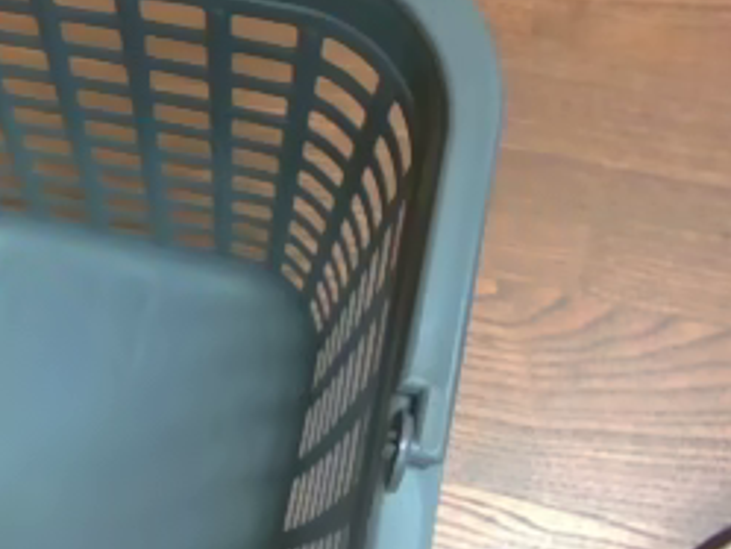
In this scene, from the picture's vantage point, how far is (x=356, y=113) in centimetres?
39.1

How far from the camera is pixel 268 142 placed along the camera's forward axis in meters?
0.40

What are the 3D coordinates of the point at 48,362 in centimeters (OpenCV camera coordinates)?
(-17.8, 5.0, 51.6)

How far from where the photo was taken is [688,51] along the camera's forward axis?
652mm

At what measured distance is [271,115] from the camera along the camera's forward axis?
1.240 feet

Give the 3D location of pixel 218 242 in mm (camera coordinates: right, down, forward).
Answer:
(-82, -18, 519)

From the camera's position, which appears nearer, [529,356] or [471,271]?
[471,271]

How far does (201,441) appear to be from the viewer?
509mm

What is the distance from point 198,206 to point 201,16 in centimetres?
14.8

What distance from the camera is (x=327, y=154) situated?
0.39 m

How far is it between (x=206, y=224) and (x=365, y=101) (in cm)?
19.0

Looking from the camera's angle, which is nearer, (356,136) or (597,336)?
(356,136)

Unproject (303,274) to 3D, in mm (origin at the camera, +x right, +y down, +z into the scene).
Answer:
(-34, 0, 501)

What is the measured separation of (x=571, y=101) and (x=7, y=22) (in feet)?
1.23

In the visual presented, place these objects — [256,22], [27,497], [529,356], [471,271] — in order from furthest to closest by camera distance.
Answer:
[529,356] → [27,497] → [256,22] → [471,271]

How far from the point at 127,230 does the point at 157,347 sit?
0.229 ft

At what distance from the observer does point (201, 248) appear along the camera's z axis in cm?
53.4

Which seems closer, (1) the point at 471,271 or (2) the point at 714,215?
(1) the point at 471,271

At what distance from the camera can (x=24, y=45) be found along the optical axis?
1.227 ft

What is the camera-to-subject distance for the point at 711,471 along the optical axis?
0.56 m

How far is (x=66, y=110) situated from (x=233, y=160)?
0.08 metres

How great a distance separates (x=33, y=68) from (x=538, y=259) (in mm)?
325

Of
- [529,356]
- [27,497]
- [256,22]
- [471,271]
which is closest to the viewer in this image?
[471,271]
